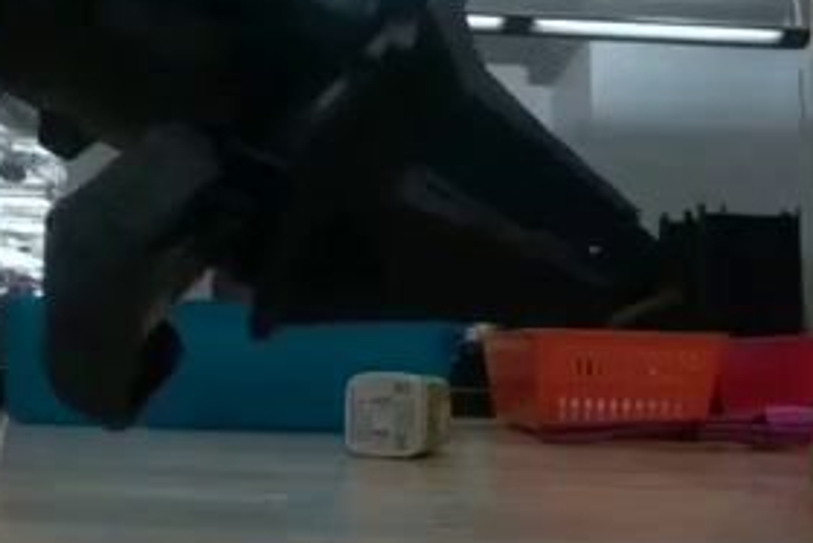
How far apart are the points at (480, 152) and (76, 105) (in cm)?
10.2
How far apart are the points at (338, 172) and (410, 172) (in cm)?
2.2
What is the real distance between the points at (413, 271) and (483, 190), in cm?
4.6
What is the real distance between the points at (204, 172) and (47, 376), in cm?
5.2
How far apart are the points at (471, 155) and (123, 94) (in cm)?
9.0
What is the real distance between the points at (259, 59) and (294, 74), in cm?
0.9
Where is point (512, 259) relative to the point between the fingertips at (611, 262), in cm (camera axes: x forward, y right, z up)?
-1.9, -2.7, 0.0
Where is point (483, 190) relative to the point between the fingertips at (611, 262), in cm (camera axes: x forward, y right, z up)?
2.5, -2.7, 1.9
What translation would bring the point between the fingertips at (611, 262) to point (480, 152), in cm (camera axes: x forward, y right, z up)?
1.9, -2.8, 2.9
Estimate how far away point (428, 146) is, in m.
0.254
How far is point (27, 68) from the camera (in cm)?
23.0
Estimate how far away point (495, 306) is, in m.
0.218
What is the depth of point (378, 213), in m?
0.204
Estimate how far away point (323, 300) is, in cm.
22.3
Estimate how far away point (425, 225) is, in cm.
20.4
